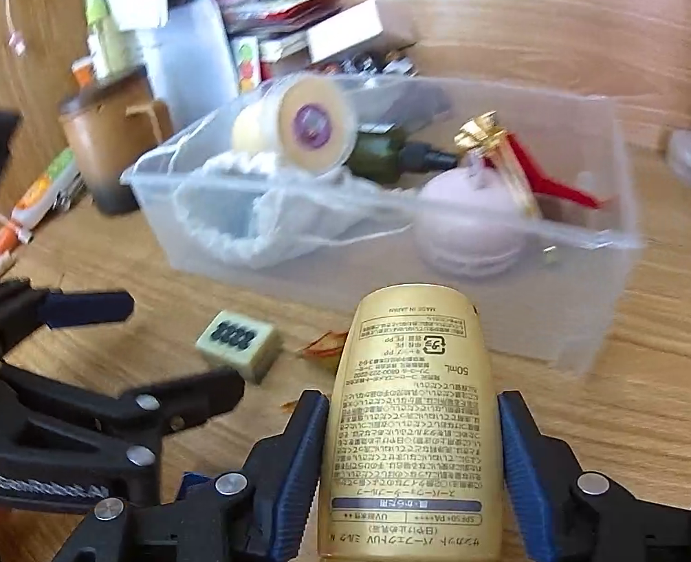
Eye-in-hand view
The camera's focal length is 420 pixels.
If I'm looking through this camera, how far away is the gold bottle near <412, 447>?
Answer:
9.3cm
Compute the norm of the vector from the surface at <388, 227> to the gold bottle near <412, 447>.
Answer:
8.8cm
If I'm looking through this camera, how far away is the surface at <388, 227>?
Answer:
15.8cm
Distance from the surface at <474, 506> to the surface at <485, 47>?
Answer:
38.5cm
